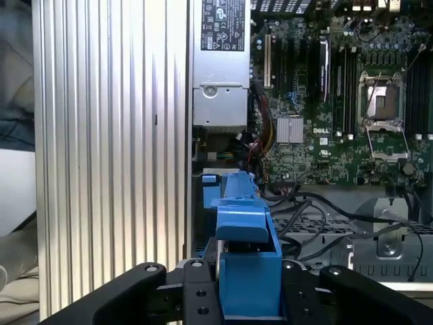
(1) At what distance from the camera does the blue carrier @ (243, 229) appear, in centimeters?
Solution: About 10.3 centimeters
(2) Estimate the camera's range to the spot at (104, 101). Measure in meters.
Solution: About 0.464 meters
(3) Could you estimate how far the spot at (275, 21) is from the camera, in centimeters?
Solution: About 44.5 centimeters
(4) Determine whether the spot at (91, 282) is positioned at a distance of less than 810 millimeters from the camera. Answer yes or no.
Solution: Yes
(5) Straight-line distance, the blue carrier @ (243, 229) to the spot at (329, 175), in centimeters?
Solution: About 40.1 centimeters
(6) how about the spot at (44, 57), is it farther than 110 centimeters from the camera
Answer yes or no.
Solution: No
